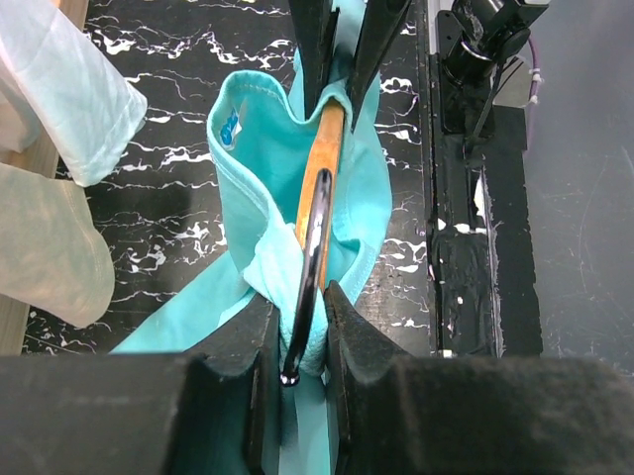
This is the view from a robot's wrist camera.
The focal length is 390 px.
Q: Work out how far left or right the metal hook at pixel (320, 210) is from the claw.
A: 5 millimeters to the right
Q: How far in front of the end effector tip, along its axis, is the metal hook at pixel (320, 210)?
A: roughly 9 millimeters
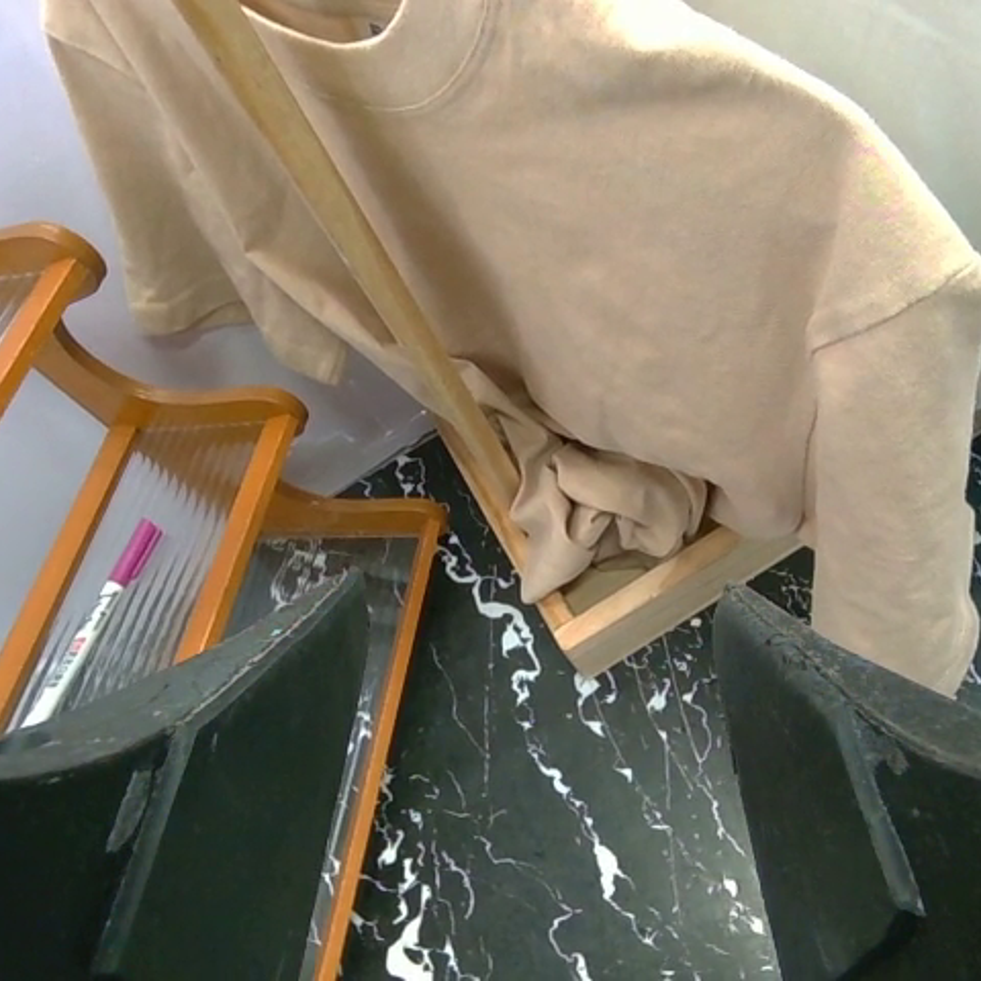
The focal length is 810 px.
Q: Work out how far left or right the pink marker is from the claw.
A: 235 millimeters to the left
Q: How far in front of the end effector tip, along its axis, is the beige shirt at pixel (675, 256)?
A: roughly 131 millimeters
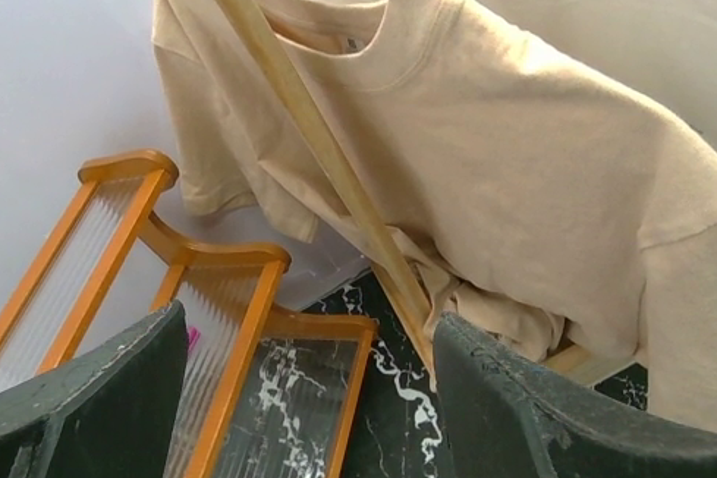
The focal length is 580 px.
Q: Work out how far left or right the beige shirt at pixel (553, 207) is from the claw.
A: 119 millimeters to the right
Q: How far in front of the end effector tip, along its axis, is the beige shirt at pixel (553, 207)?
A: roughly 116 millimeters
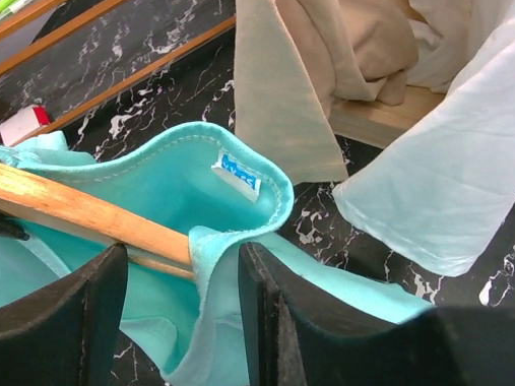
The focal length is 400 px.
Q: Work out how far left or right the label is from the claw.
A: 19 millimeters to the right
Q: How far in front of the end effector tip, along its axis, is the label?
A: roughly 43 millimeters
